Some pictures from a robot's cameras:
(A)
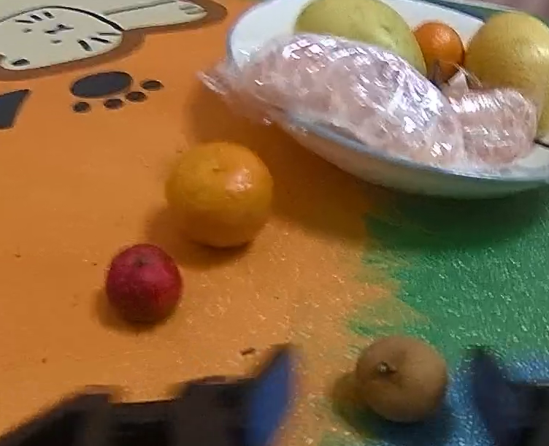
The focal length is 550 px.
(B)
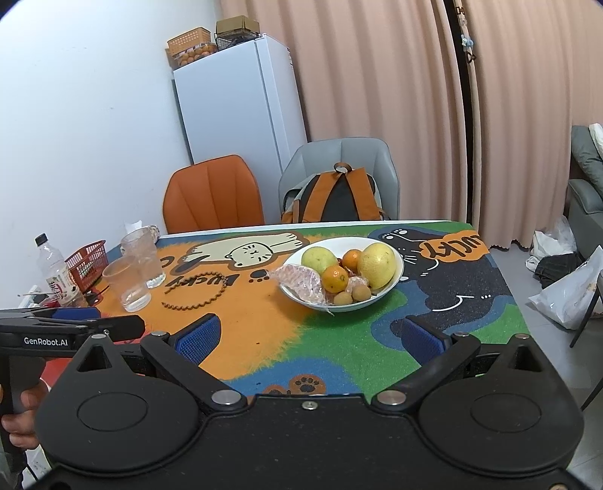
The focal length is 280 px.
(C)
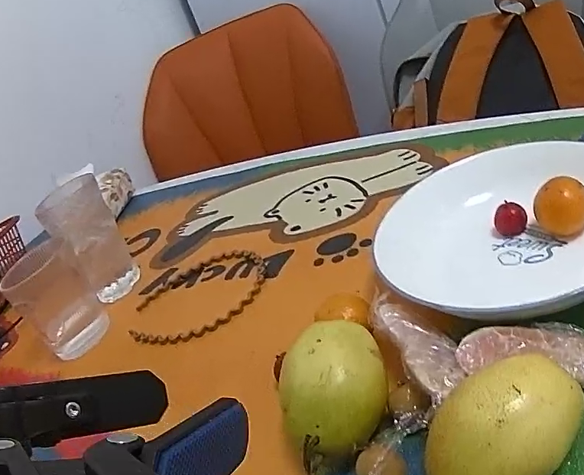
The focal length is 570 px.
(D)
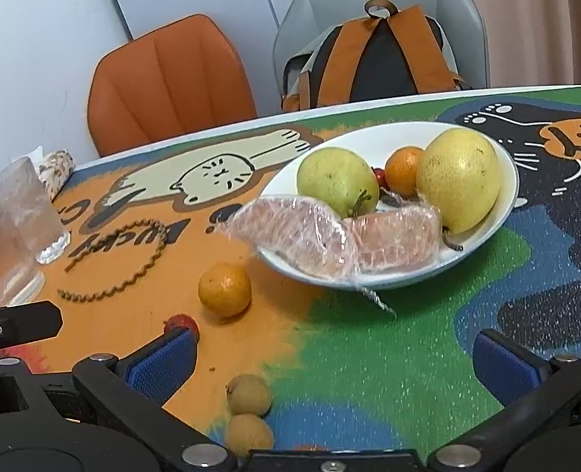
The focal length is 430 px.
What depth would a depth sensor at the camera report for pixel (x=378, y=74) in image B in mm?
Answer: around 1350 millimeters
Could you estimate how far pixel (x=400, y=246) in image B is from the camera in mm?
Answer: around 562 millimeters
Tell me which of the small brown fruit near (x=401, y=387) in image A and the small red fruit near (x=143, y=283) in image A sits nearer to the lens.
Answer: the small brown fruit
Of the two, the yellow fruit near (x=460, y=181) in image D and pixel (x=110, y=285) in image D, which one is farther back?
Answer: pixel (x=110, y=285) in image D
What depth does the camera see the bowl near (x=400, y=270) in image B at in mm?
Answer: around 420 millimeters
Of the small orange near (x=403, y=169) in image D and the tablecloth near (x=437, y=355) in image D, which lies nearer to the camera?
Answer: the tablecloth
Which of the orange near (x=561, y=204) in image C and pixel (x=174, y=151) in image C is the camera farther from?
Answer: pixel (x=174, y=151) in image C
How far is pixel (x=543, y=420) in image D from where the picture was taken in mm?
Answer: around 62 millimeters
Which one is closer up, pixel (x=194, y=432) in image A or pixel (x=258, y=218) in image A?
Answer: pixel (x=194, y=432) in image A
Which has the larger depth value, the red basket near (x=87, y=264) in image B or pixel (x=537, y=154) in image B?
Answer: pixel (x=537, y=154) in image B
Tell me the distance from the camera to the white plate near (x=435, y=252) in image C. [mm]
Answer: around 409 millimeters
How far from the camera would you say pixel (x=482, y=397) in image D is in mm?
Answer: around 203 millimeters
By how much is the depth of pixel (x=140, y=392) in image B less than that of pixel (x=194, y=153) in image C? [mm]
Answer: 1251 millimeters
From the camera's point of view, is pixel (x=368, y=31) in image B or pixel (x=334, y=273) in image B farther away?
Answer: pixel (x=368, y=31) in image B
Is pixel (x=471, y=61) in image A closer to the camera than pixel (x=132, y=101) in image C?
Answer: yes
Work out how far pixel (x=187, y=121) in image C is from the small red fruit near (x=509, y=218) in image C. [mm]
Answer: around 1023 millimeters
